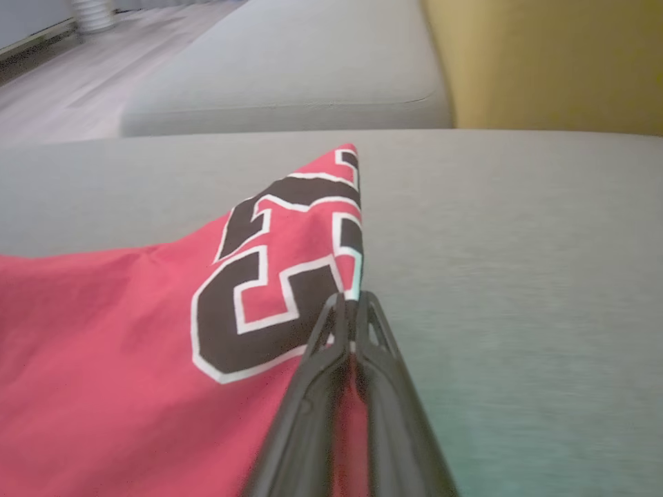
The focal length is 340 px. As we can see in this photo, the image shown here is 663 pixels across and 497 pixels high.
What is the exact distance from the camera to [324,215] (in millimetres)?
114

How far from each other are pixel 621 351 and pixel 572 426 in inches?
2.05

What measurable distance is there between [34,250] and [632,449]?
14.66 inches

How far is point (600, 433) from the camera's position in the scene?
12.9 cm

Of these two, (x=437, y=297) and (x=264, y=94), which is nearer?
(x=437, y=297)

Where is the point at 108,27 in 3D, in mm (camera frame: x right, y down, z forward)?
(-1785, -1769, 2860)

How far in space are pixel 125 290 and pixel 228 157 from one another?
0.21m

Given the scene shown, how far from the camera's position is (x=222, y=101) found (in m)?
0.55

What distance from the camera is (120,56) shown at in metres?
2.18

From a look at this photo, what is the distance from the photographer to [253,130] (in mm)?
545

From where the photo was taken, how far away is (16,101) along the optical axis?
1806 mm

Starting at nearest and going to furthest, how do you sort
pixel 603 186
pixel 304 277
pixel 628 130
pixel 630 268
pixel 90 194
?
pixel 304 277 → pixel 630 268 → pixel 603 186 → pixel 90 194 → pixel 628 130

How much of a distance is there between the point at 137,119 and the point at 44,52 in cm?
287.0

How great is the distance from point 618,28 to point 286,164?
0.38 meters

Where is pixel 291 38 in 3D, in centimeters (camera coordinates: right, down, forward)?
(-7.3, -38.8, 66.0)

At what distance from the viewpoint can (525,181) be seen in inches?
10.34

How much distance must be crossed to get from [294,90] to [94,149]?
284 millimetres

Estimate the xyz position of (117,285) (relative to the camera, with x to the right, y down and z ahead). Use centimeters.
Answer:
(-9.9, 1.7, 15.9)

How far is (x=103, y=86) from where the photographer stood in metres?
1.79

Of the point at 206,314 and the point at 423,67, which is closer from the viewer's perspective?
the point at 206,314

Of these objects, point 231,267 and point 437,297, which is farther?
point 437,297

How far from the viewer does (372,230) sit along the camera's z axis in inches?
9.09

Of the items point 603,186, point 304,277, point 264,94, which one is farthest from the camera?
point 264,94
